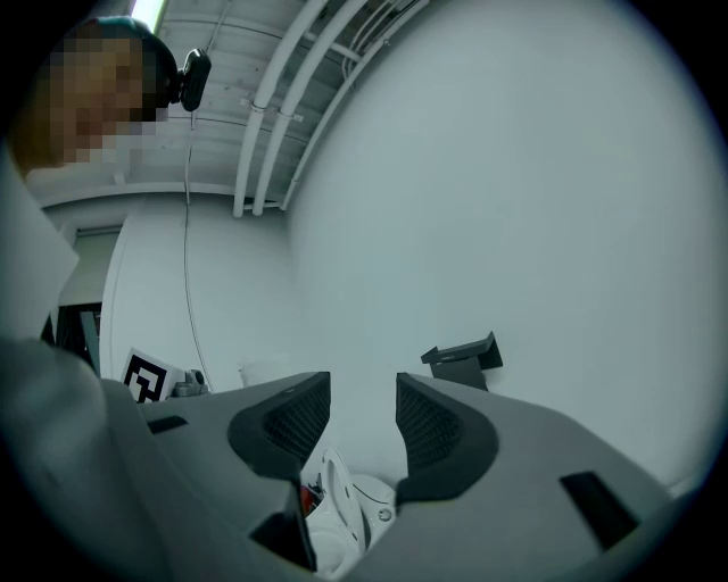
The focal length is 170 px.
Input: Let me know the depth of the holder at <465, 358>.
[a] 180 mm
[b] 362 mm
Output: b
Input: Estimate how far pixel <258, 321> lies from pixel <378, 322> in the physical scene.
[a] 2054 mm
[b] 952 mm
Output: b
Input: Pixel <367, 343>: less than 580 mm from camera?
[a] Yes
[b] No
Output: b
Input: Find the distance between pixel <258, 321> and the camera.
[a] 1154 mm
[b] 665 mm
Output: a
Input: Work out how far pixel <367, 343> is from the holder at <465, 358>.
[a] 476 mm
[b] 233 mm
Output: a
